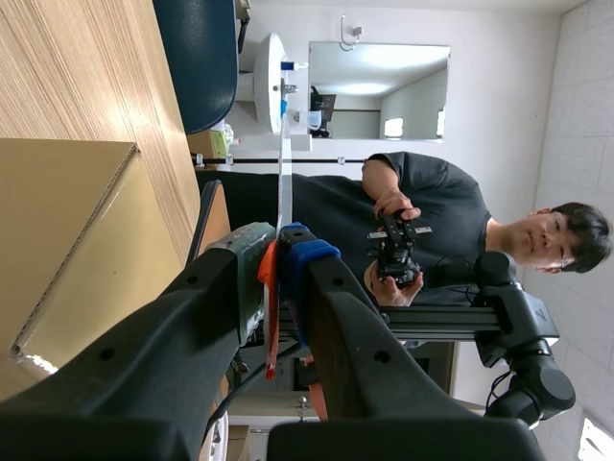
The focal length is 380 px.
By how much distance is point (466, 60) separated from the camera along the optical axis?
8.015ft

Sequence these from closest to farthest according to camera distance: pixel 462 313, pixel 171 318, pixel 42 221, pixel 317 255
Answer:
pixel 171 318 → pixel 317 255 → pixel 42 221 → pixel 462 313

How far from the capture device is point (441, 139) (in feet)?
8.424

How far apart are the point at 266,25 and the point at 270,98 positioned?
595 millimetres

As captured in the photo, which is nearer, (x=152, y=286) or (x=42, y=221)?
(x=42, y=221)

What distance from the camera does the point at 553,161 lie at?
8.092 ft

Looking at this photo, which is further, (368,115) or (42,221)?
(368,115)

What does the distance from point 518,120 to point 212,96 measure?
2560mm

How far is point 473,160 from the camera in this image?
8.532ft

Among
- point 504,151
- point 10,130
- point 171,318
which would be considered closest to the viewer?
point 171,318

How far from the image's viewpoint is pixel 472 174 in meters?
2.624

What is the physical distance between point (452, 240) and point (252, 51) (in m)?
2.020

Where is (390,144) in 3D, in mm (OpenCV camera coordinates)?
(556, -597, 2681)

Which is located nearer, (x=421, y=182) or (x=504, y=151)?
(x=421, y=182)

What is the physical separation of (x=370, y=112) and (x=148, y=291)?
290.4cm

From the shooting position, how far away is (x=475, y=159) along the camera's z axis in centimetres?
259.8

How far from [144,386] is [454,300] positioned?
108.5cm

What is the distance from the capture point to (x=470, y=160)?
8.535 feet

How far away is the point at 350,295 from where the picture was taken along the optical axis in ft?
0.277

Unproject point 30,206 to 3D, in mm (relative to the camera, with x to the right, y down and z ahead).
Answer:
(-103, -8, 135)

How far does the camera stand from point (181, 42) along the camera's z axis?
47.7 centimetres

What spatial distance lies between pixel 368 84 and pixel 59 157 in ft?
9.422

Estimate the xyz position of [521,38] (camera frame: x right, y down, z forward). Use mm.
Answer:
(1351, -1228, 2402)
